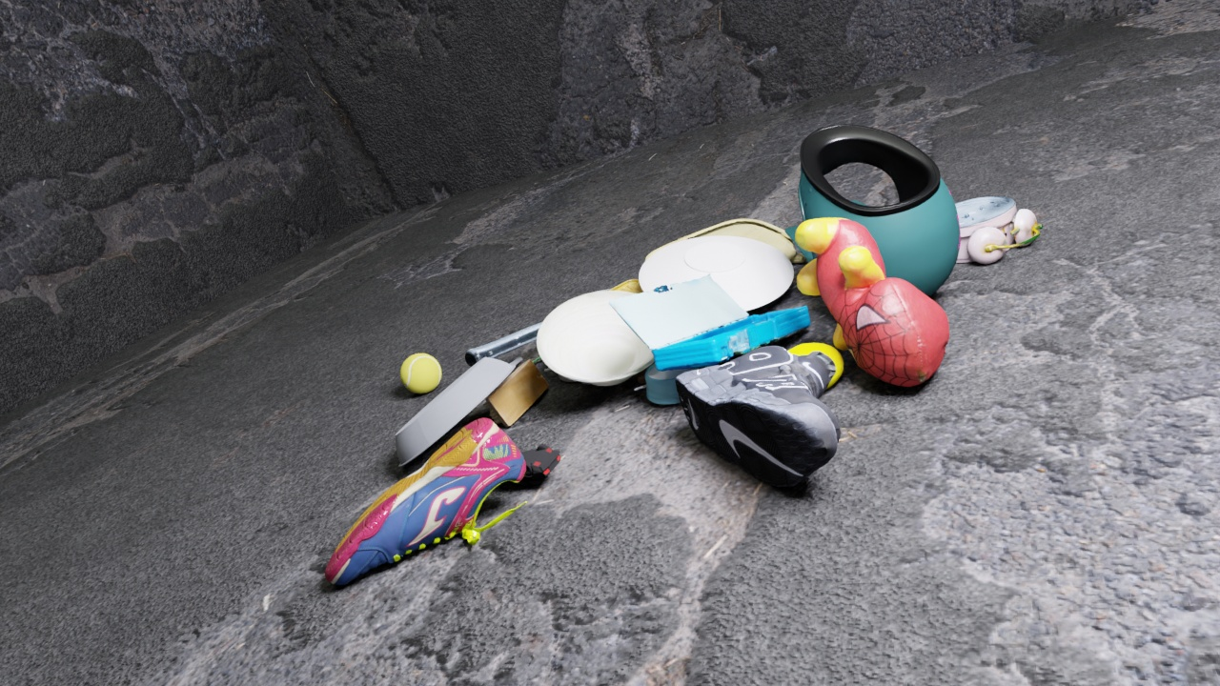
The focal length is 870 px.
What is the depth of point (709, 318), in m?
1.07
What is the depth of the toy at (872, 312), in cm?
95.6
